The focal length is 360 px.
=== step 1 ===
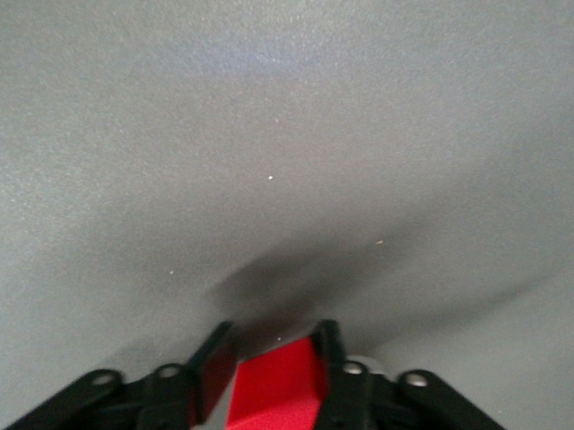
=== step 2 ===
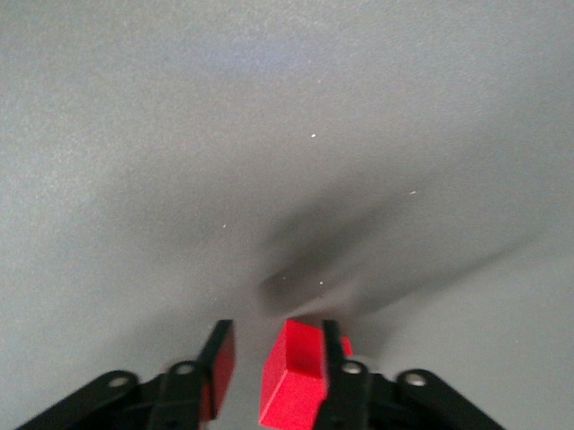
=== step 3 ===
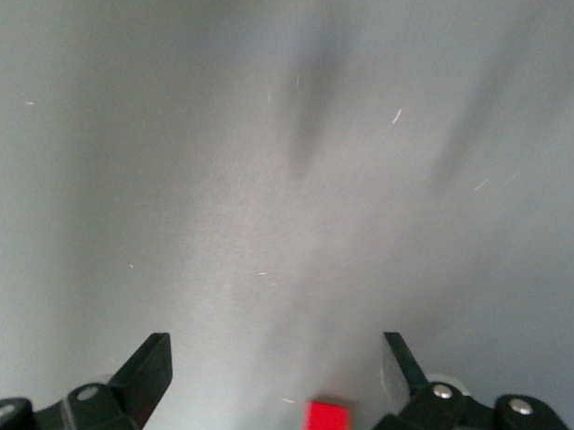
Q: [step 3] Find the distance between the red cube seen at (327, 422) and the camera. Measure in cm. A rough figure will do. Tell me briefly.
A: Roughly 29 cm.
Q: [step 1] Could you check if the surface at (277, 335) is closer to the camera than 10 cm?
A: Nope.
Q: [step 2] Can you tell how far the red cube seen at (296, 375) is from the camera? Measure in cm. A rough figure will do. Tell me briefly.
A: 15 cm from the camera.
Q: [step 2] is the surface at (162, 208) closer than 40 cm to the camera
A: Yep.
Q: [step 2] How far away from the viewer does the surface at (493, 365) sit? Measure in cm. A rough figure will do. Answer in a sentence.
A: The surface at (493, 365) sits about 19 cm away.
